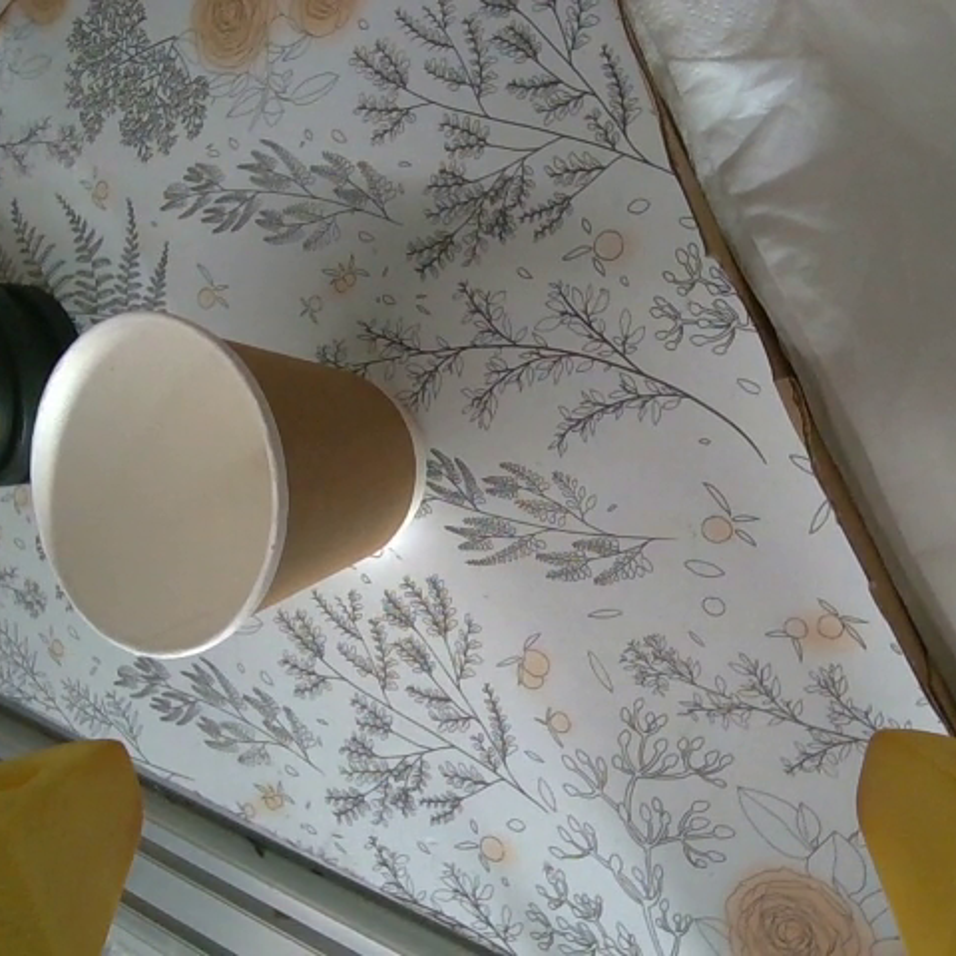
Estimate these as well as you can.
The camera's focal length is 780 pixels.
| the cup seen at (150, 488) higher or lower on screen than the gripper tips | Higher. |
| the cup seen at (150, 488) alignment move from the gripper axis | 9.8 centimeters left, 2.6 centimeters down. |
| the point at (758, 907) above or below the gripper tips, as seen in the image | Below. |
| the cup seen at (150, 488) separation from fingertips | 16.7 centimeters. |
